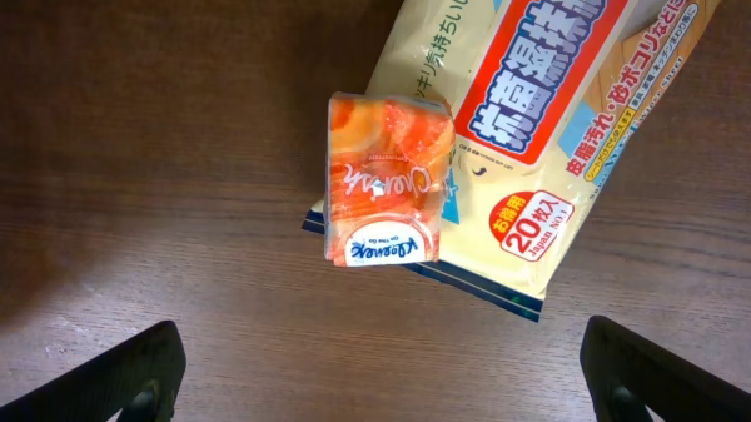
### Q: fingertip offset to the small orange packet at (391, 134) in gripper frame? (Unit: centimetres) No need to be exact.
right by 0 / up by 2 / forward by 9

